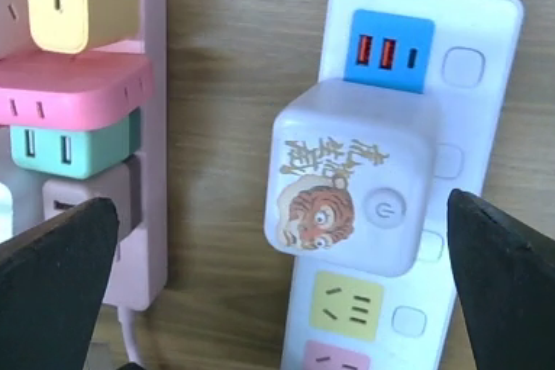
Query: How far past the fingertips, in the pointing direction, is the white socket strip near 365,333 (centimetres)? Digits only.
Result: 2.4
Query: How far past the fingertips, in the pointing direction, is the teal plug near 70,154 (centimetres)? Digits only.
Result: 6.6
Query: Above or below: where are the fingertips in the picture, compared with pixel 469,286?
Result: above
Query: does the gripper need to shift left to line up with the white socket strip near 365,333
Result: nope
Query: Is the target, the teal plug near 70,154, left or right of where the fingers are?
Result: left
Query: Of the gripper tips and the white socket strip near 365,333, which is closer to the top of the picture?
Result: the gripper tips
